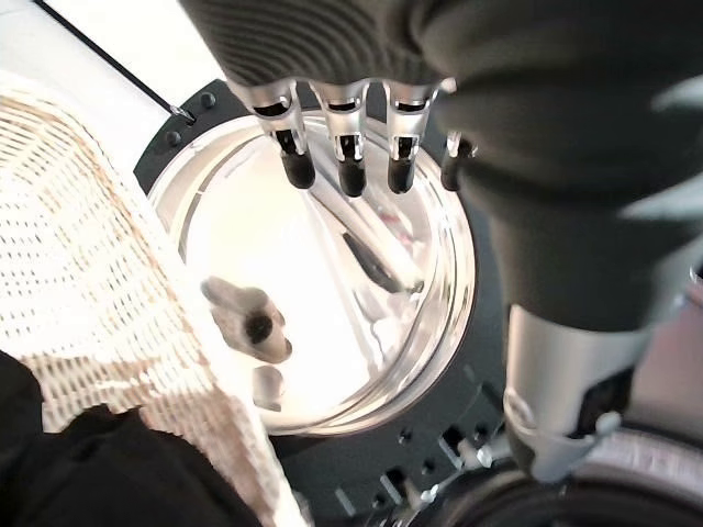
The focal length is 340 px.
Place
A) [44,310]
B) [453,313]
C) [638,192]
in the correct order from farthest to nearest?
[453,313]
[44,310]
[638,192]

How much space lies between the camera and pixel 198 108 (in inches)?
15.53

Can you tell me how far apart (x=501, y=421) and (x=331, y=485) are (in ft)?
0.523

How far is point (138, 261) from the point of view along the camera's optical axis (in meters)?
0.255

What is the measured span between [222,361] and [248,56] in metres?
0.216

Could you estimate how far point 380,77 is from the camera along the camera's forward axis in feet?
0.253

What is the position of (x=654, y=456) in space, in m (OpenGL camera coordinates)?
(0.220, -0.131, -0.257)

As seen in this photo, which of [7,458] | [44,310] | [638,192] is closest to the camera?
[638,192]

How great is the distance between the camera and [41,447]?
0.504 ft

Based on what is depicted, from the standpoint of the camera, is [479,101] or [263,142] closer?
[479,101]

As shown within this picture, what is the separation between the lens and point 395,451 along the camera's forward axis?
303 millimetres

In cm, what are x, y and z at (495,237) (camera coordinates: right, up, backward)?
(2.8, 0.9, -7.0)

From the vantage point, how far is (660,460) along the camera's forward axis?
255 millimetres

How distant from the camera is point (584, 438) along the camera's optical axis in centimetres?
8.1

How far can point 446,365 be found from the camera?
30.5cm

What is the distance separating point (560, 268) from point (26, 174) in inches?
12.82

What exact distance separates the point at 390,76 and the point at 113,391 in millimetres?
267

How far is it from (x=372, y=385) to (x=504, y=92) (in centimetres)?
29.6

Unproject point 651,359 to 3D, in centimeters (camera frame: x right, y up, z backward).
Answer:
(24.2, -6.5, -28.7)

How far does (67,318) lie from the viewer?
0.788 ft

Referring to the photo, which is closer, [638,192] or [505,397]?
[638,192]

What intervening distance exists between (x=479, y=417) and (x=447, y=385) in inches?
1.42

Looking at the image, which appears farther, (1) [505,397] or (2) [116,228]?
(2) [116,228]
